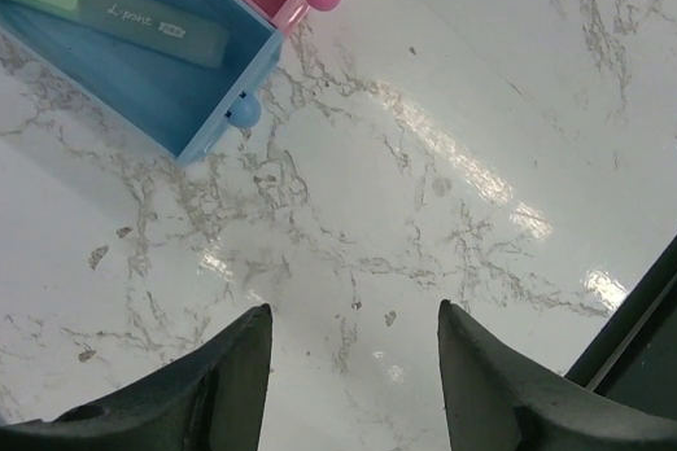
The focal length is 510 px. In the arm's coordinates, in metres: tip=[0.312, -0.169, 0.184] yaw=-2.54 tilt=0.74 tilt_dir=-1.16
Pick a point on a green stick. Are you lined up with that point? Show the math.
Green stick: pixel (105, 4)
Where the gripper would land, going straight down: (310, 239)
Gap right in the picture ≈ -0.103 m
Gap up in the picture ≈ 0.127 m
Picture right, in the arm's axes = (cos(yaw), sin(yaw)) = (cos(-2.54), sin(-2.54)) = (-0.824, -0.566)
Picture up, in the arm's axes = (-sin(yaw), cos(yaw)) = (0.566, -0.824)
Move = gap right × picture right + gap up × picture up = -0.103 × (-0.824, -0.566) + 0.127 × (0.566, -0.824) = (0.157, -0.046) m
Goal = tip + move = (0.312, -0.169) + (0.157, -0.046) = (0.469, -0.215) m
Distance to move = √(0.157² + (-0.046)²) = 0.164 m
Lined up (within 0.02 m)? 0.164 ≥ 0.02, so no
